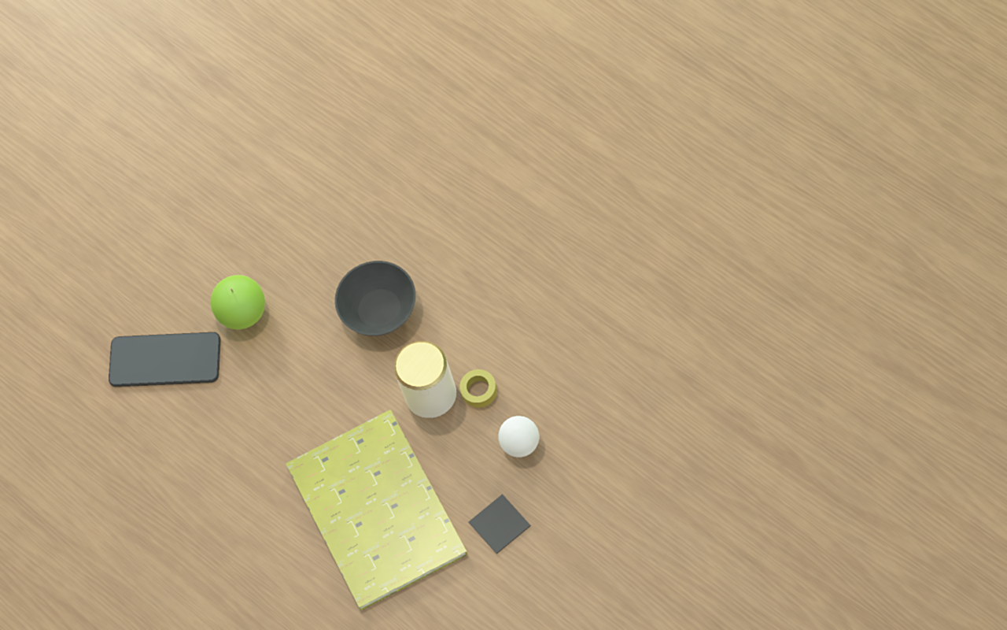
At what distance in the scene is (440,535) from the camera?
3.641 metres

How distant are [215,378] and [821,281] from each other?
87.6 cm

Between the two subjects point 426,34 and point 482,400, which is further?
point 426,34

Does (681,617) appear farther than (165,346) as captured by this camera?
No

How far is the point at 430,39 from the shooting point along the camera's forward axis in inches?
157.07

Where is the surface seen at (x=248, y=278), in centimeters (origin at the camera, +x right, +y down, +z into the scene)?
(-36.6, -5.3, 379.6)

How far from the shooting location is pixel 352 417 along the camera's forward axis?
147.47 inches

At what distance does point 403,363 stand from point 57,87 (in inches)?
30.79

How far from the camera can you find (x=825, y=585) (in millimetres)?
3562

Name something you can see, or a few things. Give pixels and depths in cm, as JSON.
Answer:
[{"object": "tile", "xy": [499, 524], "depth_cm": 365.0}]

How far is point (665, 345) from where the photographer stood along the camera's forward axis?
3.736 metres

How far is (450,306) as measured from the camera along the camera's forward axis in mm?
3800

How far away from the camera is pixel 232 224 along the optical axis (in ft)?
12.788

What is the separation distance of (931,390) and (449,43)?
0.906 metres

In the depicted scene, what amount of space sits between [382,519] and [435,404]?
0.176 metres

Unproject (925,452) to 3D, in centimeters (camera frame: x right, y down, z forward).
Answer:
(57.9, 18.8, 362.4)

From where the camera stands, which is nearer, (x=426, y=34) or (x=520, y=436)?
(x=520, y=436)

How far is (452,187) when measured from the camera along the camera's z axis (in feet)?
12.730
